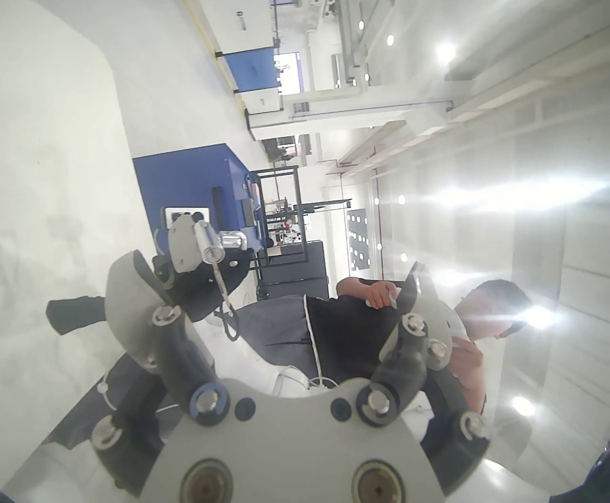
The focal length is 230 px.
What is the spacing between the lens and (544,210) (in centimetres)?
293.9

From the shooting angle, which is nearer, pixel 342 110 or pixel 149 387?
pixel 149 387

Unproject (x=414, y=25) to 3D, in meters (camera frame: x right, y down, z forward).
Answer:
(2.238, -4.278, 3.948)

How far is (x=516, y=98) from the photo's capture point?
10.028 feet

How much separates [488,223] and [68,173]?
202.98 inches

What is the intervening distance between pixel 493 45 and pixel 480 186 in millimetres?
2131

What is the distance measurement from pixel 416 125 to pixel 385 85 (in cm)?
127.2

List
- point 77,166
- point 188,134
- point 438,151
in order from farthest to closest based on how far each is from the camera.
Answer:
point 438,151 > point 188,134 > point 77,166

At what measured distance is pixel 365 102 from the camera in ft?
17.181

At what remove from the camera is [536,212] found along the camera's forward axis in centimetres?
305.8

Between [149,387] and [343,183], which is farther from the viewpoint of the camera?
[343,183]

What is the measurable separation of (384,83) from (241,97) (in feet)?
11.211

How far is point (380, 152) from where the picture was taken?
6.200m

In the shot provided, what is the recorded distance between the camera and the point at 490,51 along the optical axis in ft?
10.024

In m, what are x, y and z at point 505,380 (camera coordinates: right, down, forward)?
(3.738, 2.286, 3.784)

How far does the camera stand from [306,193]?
715.3 cm

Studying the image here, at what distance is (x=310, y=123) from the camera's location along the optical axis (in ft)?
18.536

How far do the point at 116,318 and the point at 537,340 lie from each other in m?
5.083

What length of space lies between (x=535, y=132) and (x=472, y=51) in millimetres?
1551

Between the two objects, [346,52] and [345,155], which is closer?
[346,52]

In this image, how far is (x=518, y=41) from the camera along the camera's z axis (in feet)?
8.737

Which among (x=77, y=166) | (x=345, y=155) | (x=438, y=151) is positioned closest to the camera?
(x=77, y=166)

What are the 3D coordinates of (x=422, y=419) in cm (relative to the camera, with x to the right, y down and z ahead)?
(22.5, 29.7, 38.7)
